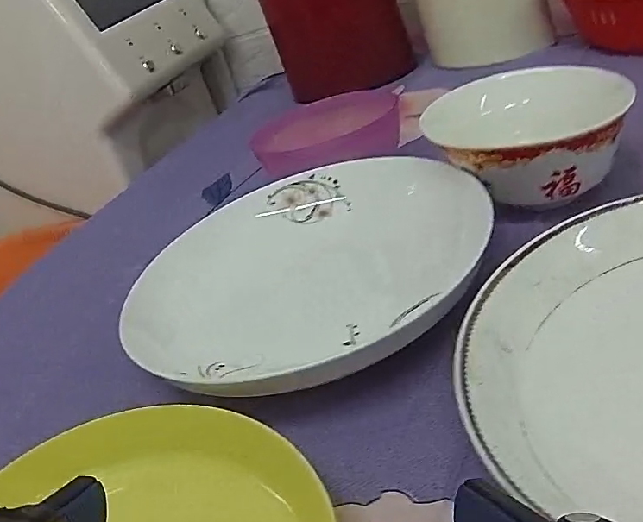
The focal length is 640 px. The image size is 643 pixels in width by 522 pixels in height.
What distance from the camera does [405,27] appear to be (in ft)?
2.274

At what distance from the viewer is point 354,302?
0.292m

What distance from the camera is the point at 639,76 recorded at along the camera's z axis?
437 mm

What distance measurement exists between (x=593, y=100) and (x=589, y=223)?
11.6 cm

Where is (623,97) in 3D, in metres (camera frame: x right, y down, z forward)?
(0.149, -0.083, 0.287)

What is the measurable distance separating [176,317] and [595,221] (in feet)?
0.644

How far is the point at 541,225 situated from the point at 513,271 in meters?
0.083

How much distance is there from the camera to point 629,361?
199 mm

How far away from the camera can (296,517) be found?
7.49 inches

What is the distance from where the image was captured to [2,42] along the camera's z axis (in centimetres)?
65.9

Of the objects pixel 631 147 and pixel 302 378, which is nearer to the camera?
pixel 302 378

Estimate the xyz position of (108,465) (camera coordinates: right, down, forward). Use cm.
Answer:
(-8.5, 8.1, 23.8)

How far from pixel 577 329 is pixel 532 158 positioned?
0.286 feet

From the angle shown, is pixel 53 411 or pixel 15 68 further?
pixel 15 68

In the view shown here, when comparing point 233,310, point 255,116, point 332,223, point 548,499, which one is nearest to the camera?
point 548,499

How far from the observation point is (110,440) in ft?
0.789

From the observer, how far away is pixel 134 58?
0.669 meters

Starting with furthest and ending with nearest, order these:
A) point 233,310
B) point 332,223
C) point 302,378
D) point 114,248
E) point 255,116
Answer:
point 255,116 > point 114,248 > point 332,223 > point 233,310 > point 302,378

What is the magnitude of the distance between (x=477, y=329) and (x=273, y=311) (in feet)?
0.408

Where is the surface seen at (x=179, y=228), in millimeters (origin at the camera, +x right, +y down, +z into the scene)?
(-99, -24, 444)

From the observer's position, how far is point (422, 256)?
0.962 feet

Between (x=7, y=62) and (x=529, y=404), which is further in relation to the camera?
(x=7, y=62)

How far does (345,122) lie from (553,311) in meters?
0.246
